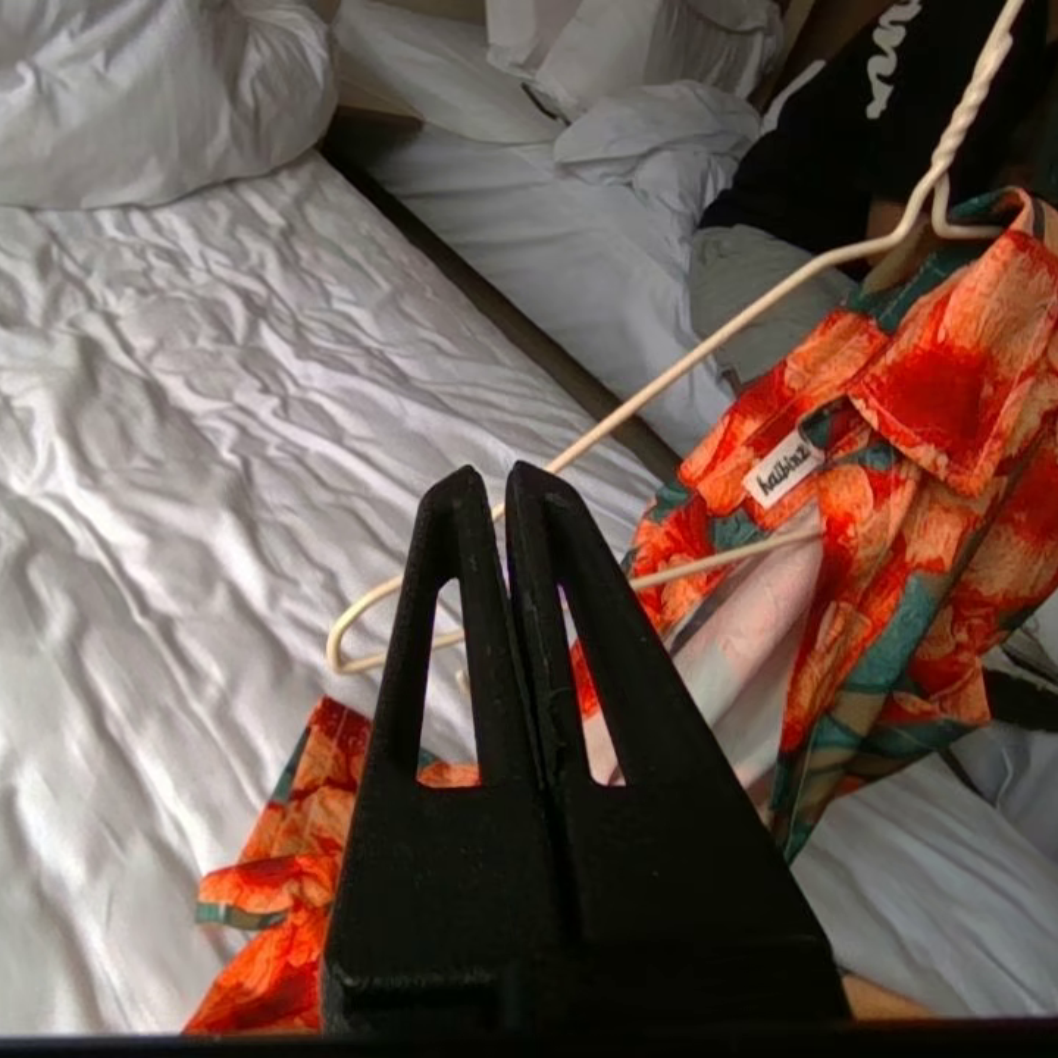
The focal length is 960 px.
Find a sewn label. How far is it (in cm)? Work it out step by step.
Pixel: (794, 460)
Opposite edges: (753, 498), (810, 444)
Apparent size = √((810 - 753)² + (498 - 444)²) = 79 px
Physical size ≈ 2.7 cm
Distance from the camera = focal length · physical size / apparent size = 960 · 2.7 / 79 = 32.8 cm
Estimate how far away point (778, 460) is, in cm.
34.3
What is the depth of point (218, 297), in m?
0.883
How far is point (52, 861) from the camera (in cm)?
45.4
